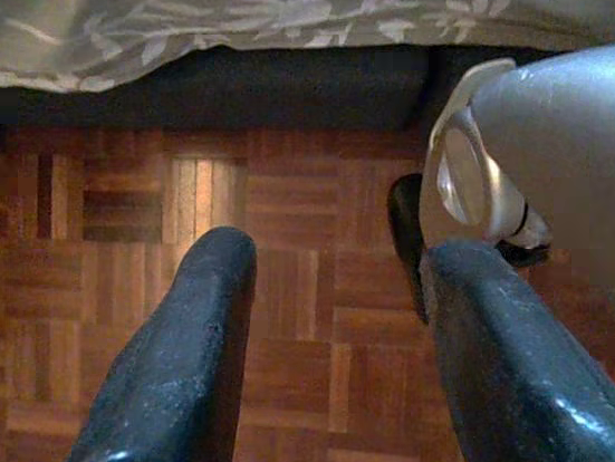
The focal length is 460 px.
Does the surface at 367,461 or the surface at 488,21 sit farther from the camera?
It would be the surface at 367,461.

If you stretched a string from the surface at 303,145 straight to the surface at 515,357, how long would it be?
My estimate is 60.7 centimetres.

From this vantage point, how far off is the surface at 303,145?
Maybe 65.1 centimetres.

how far away is the surface at 325,439 from the camera in this shot
That's 67.1 centimetres.

What's the front-to-back distance from the surface at 515,357 to the surface at 409,41, relative to the camera?
About 28.3 centimetres further away.

Tell me how far into the scene the surface at 299,265 sits, measured from the camera.
Depth: 66.1 centimetres.

how far away is the surface at 299,265 from the surface at 488,21
Roughly 42.4 centimetres.

